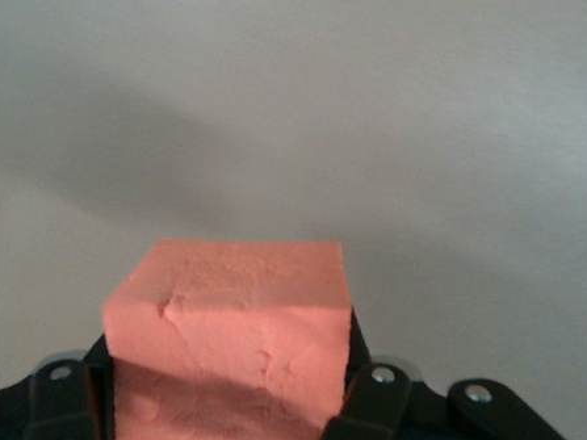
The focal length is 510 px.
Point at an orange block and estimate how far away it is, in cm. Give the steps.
Position in the image: (227, 334)
Edges: (109, 351), (347, 351)
Span in the image = 347 − 109 = 238 px
Actual span ≈ 5.8 cm
Distance from the camera = focal length × actual span / span in the image = 510 × 5.8 / 238 = 12.4 cm
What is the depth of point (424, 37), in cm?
28.6
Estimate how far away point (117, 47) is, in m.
0.305
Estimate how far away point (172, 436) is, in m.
0.125
